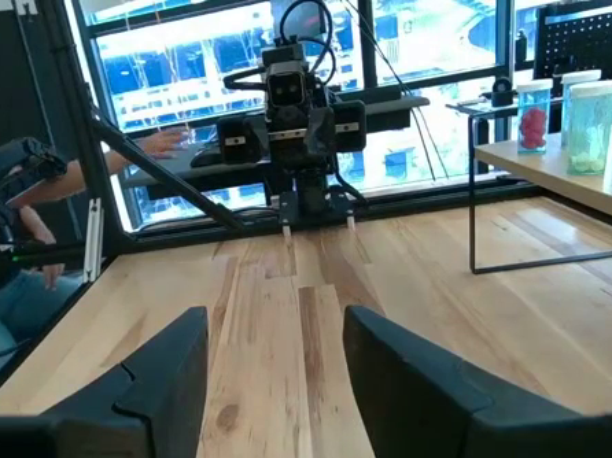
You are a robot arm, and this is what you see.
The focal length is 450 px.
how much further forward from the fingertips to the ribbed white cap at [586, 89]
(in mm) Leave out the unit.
234
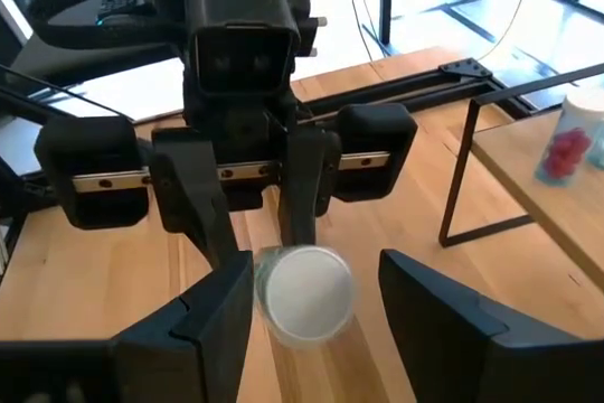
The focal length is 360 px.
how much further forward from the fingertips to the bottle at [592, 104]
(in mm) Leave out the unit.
116
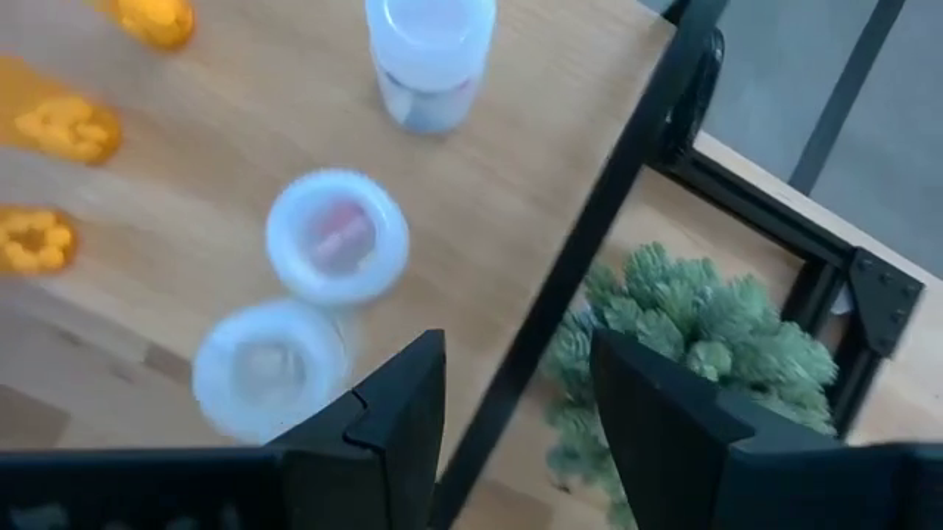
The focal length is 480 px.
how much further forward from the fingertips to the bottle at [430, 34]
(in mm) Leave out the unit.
34
